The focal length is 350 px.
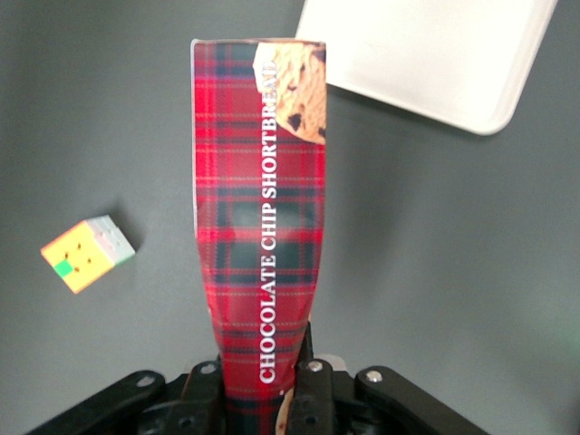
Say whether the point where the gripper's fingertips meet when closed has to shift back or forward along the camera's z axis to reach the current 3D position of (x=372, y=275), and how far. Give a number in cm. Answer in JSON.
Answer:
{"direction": "forward", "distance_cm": 27.3}

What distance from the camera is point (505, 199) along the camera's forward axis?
43.1 cm

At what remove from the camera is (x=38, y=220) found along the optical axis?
0.411 m

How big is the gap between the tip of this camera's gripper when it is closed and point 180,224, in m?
0.287

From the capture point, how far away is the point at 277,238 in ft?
0.349

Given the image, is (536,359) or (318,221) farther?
(536,359)

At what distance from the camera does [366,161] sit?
415mm

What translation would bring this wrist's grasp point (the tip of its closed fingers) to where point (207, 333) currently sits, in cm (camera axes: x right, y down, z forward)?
(-9.4, 8.8, 27.6)

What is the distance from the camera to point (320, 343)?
1.470 ft

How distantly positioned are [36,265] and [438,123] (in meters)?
0.507

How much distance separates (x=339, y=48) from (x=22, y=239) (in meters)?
0.432

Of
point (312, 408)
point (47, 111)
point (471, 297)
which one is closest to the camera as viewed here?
point (312, 408)

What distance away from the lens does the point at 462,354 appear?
0.460 m

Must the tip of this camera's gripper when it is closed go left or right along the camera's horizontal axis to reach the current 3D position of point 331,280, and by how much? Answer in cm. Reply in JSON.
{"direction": "right", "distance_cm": 6.0}

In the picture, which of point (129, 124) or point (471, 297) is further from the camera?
point (471, 297)

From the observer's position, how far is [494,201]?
431 mm

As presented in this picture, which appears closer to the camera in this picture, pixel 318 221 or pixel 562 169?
pixel 318 221

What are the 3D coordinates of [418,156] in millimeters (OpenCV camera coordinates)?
(149, -78, 417)

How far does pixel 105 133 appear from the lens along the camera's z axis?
400 mm

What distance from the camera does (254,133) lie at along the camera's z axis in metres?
0.105

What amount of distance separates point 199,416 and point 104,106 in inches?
15.92

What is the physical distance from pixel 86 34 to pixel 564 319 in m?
0.675

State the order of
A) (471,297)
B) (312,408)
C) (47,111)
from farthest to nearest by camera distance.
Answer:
(471,297) → (47,111) → (312,408)

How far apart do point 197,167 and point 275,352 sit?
61mm

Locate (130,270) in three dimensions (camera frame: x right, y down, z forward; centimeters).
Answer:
(-19.7, 5.8, 42.4)

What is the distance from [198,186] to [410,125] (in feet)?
1.191

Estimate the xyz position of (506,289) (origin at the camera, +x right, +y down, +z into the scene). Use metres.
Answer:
(0.274, 0.086, 0.449)
